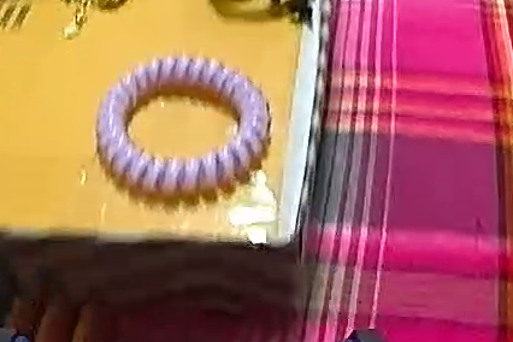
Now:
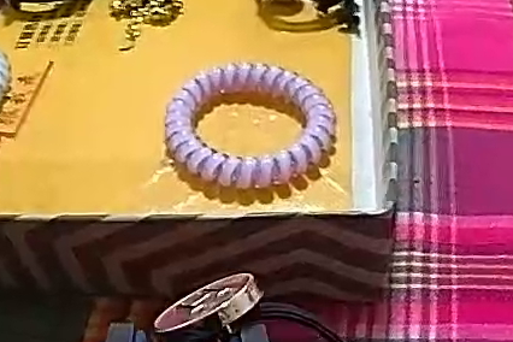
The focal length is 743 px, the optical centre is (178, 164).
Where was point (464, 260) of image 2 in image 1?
[390, 281]
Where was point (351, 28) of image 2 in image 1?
[303, 19]
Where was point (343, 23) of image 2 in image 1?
[296, 13]
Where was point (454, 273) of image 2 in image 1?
[377, 296]
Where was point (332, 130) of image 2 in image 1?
[266, 133]
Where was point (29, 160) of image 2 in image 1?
out of view
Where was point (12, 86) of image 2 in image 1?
out of view
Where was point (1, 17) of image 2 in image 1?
out of view
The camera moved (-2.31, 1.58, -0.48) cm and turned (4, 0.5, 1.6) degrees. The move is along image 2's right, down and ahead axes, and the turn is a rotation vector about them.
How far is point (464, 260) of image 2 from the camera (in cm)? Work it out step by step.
Same point in image 1: (390, 281)
Lens distortion: too large to triangulate
Estimated depth ≈ 19.0 cm
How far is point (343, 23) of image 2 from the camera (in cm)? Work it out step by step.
Same point in image 1: (296, 13)
Lens distortion: too large to triangulate
Estimated depth ≈ 27.2 cm
